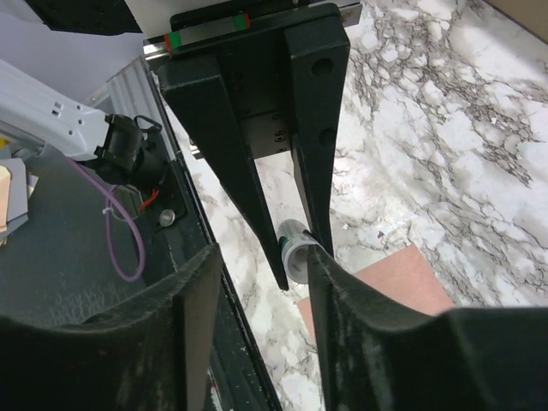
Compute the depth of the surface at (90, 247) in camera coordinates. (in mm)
It's about 594 mm away.

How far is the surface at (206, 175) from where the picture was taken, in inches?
Around 21.5 in.

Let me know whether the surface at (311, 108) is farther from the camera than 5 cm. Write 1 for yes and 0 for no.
1

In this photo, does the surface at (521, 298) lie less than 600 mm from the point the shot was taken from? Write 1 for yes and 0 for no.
1

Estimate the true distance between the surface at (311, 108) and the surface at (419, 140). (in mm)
Best guess: 355 mm.

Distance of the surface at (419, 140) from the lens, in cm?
43.6 cm or so.

